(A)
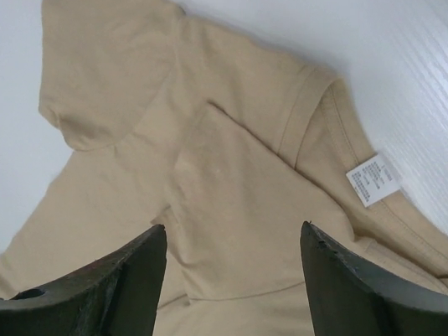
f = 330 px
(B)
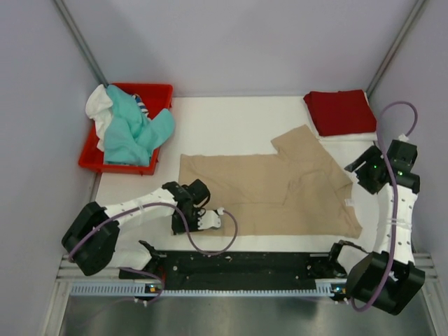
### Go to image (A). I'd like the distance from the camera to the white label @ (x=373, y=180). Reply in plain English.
Along the camera's viewing axis, the white label @ (x=373, y=180) is 10.3 in out.

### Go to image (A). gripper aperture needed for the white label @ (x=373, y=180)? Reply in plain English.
From the image, the width of the white label @ (x=373, y=180) is estimated at 1.3 in.

